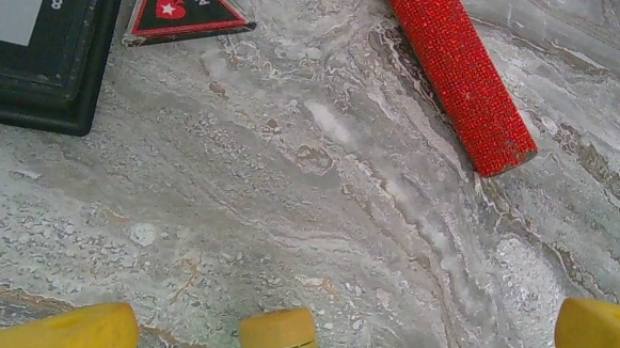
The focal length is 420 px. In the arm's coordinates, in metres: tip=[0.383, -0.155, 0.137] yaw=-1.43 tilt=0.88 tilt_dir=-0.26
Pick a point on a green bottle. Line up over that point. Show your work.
Green bottle: at (280, 347)
Where the gripper would land: (256, 322)
Error right in the image ≈ 0.009 m
Error up in the image ≈ -0.008 m
Image right, in the arm's axes = (cos(yaw), sin(yaw)) = (cos(-1.43), sin(-1.43)) = (0.140, -0.990)
Image up, in the arm's axes = (-sin(yaw), cos(yaw)) = (0.990, 0.140)
Move = error right * image right + error up * image up = 0.009 * (0.140, -0.990) + (-0.008) * (0.990, 0.140) = (-0.007, -0.010) m
Goal = tip + move = (0.383, -0.155) + (-0.007, -0.010) = (0.376, -0.165) m
Length of the move = sqrt((-0.007)^2 + (-0.010)^2) = 0.012 m
Lined up already (within 0.02 m)? 0.012 < 0.02, so yes
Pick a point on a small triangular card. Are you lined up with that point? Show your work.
Small triangular card: at (179, 6)
Where the gripper would land: (256, 322)
Error right in the image ≈ -0.045 m
Error up in the image ≈ 0.156 m
Image right, in the arm's axes = (cos(yaw), sin(yaw)) = (cos(-1.43), sin(-1.43)) = (0.140, -0.990)
Image up, in the arm's axes = (-sin(yaw), cos(yaw)) = (0.990, 0.140)
Move = error right * image right + error up * image up = -0.045 * (0.140, -0.990) + 0.156 * (0.990, 0.140) = (0.148, 0.066) m
Goal = tip + move = (0.383, -0.155) + (0.148, 0.066) = (0.531, -0.089) m
Length of the move = sqrt(0.148^2 + 0.066^2) = 0.162 m
Lined up (within 0.02 m)? 0.162 >= 0.02, so no
